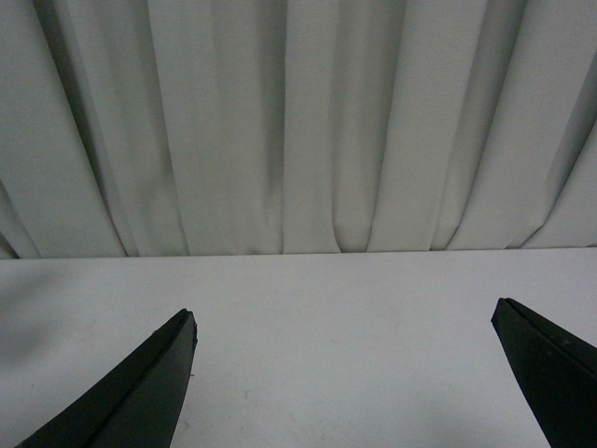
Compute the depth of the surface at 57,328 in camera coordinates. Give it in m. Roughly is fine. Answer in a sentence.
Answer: From the lens, the surface at 57,328 is about 0.45 metres away.
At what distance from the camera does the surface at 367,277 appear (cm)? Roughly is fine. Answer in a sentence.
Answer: The distance between the lens and the surface at 367,277 is 52 centimetres.
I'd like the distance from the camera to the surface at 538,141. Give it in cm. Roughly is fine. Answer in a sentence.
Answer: The surface at 538,141 lies at roughly 44 centimetres from the camera.
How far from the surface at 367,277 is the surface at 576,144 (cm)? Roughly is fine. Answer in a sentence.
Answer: The real-world distance between the surface at 576,144 and the surface at 367,277 is approximately 31 centimetres.
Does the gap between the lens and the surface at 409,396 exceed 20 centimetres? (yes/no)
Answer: yes
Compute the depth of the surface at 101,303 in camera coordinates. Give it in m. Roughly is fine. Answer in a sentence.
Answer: Seen from the camera, the surface at 101,303 lies at a depth of 0.48 metres.
